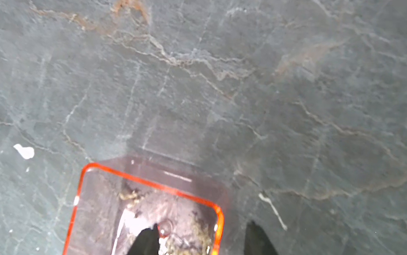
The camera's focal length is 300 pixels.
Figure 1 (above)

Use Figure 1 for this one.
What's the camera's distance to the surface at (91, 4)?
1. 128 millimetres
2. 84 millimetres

1

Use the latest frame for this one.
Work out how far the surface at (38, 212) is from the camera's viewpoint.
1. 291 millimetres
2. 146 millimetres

2

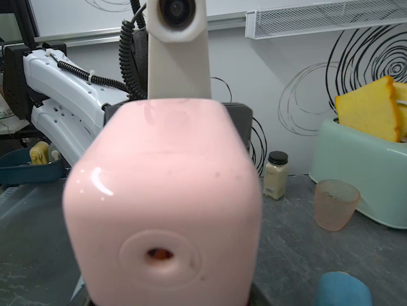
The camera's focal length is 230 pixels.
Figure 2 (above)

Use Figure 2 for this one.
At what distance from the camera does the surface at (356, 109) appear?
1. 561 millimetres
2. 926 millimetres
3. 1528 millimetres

1

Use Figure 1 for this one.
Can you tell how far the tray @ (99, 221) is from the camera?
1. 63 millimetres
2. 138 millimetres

2

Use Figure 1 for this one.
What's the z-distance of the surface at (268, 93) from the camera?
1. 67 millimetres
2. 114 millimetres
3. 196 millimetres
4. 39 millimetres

2

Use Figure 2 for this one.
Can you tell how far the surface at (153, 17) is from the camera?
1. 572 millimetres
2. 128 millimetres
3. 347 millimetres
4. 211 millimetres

2

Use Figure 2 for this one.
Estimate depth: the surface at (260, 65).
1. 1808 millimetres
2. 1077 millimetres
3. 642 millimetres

3

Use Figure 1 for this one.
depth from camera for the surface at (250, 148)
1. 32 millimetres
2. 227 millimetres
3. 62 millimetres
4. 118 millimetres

4

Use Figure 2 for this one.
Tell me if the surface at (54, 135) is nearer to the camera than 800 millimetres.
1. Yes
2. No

1

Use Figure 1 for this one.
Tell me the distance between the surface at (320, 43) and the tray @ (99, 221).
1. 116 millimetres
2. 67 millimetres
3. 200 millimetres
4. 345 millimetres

1

